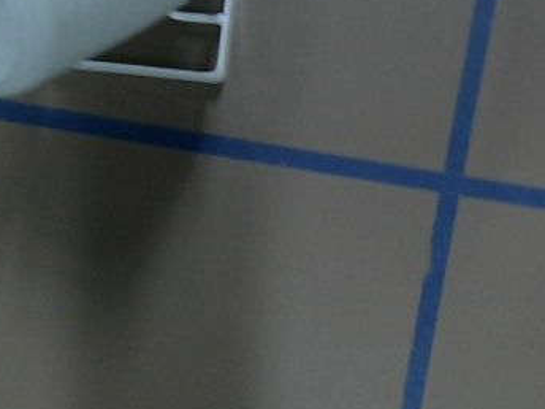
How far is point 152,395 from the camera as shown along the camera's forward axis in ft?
1.182

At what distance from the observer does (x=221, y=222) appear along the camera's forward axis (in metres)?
0.357

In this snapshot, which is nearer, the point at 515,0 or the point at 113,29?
the point at 113,29

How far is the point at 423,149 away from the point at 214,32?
11.5 cm

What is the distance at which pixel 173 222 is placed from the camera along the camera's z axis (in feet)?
1.178

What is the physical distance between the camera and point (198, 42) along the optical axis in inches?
14.06

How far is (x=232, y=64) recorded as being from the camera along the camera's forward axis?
0.356m

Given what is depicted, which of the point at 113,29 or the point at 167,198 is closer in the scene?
the point at 113,29

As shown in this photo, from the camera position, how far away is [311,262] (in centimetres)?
35.4

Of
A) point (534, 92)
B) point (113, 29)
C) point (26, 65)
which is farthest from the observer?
point (534, 92)

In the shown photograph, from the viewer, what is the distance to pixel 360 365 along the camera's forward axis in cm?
35.2

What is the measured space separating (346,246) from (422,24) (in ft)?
0.369

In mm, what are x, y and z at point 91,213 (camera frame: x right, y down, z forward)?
(-87, 4, 362)

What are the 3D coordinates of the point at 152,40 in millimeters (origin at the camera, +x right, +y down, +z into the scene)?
(-57, -78, 359)

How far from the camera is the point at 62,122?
0.363 metres

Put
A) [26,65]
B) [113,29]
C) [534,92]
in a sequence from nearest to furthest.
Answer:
1. [26,65]
2. [113,29]
3. [534,92]

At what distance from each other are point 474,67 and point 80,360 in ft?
0.780

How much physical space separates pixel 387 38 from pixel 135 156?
0.438 ft

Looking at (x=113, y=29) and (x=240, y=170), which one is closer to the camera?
(x=113, y=29)

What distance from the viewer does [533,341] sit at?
0.345m

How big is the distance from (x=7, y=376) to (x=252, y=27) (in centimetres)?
20.7

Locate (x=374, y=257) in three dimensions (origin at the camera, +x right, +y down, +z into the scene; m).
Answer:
(0.049, 0.026, 0.351)

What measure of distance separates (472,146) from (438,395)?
12.2 cm
